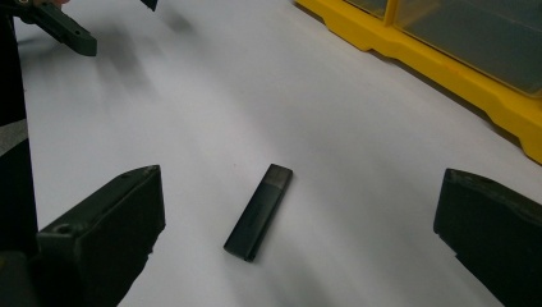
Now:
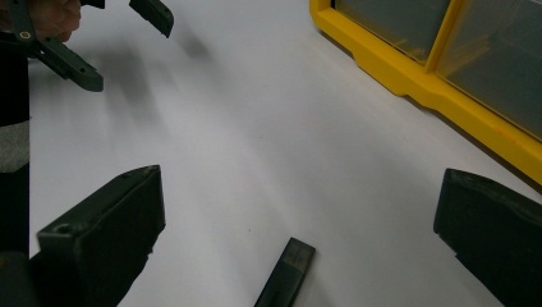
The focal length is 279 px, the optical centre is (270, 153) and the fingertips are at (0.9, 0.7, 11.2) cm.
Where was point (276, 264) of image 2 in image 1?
[257, 187]
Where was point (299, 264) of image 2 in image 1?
[278, 182]
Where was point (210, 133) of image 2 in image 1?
[196, 94]
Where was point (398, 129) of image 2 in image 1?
[364, 77]
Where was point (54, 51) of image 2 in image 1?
[50, 15]
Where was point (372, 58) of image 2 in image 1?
[339, 18]
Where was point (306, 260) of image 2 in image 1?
[284, 179]
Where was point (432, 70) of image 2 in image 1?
[390, 23]
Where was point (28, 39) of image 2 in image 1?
[26, 3]
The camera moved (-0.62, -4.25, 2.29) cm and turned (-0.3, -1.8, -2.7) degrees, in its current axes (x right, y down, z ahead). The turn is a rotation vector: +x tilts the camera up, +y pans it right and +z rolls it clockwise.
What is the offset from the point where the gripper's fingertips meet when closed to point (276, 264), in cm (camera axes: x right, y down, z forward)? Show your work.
Match in image 1: (257, 187)
Lens distortion: small
With the camera's turn undone = (257, 187) rotated by (0.3, 1.8, 2.7) degrees = (264, 185)
Shift in y = 185 - 264 = -79 px
Pixels from centre = 185 - 153 = 32 px
Depth = (focal length * move down - pixels from centre * move ahead) / shift = (279 * (-4.25) - 32 * 2.29) / (-79) = (-1185.75 - 73.28) / (-79) = -1259.03 / (-79) = 15.9 cm
Right of the camera = (x - centre x) * depth / focal length = (276 - 270) * 15.9 / 279 = 0.3 cm
Down from the camera = (y - centre y) * depth / focal length = (264 - 153) * 15.9 / 279 = 6.3 cm
Offset = (right, down, depth) - fingertips = (0.3, 6.3, 15.9) - (0.9, 0.7, 11.2) = (-0.6, 5.6, 4.7) cm
If I closed now, would that point be between the fingertips? no
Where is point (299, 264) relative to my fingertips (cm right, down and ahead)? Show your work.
Match in image 1: (278, 182)
Lens distortion: small
With the camera's turn undone = (278, 182) rotated by (0.3, 1.8, 2.7) degrees = (285, 181)
Shift in y = 181 - 264 = -83 px
Pixels from centre = 181 - 153 = 28 px
Depth = (focal length * move down - pixels from centre * move ahead) / shift = (279 * (-4.25) - 28 * 2.29) / (-83) = (-1185.75 - 64.12) / (-83) = -1249.87 / (-83) = 15.1 cm
Right of the camera = (x - centre x) * depth / focal length = (299 - 270) * 15.1 / 279 = 1.6 cm
Down from the camera = (y - centre y) * depth / focal length = (264 - 153) * 15.1 / 279 = 6.0 cm
Offset = (right, down, depth) - fingertips = (1.6, 6.0, 15.1) - (0.9, 0.7, 11.2) = (0.7, 5.3, 3.9) cm
If I closed now, would that point be between the fingertips? no
